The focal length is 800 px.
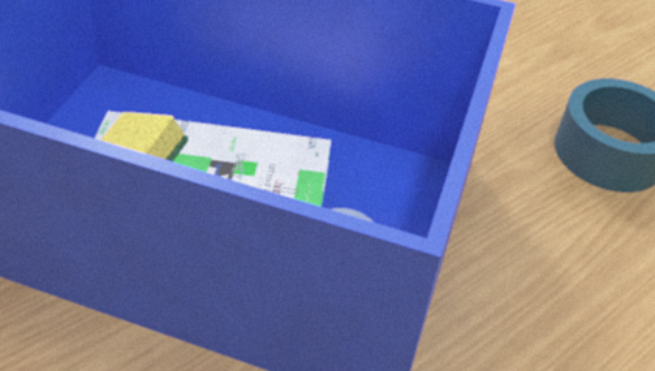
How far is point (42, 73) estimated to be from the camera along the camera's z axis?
681 mm

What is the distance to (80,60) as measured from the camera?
736 mm

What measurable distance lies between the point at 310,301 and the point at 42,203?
0.184 meters

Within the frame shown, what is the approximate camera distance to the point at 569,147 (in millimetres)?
712

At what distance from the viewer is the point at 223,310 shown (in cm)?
52.6

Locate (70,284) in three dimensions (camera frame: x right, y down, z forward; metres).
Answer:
(-0.183, 0.070, 0.569)

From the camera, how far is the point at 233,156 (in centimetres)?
66.4

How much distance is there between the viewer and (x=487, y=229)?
2.183ft

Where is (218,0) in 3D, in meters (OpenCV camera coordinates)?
(-0.093, -0.158, 0.672)

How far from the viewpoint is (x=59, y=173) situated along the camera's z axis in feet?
1.583

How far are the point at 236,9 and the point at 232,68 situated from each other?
6.5 cm

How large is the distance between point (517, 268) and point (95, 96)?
40.9 cm

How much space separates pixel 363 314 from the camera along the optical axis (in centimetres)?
47.8

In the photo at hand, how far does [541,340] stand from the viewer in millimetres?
594

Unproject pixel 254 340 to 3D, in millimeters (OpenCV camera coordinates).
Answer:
(-49, 103, 539)
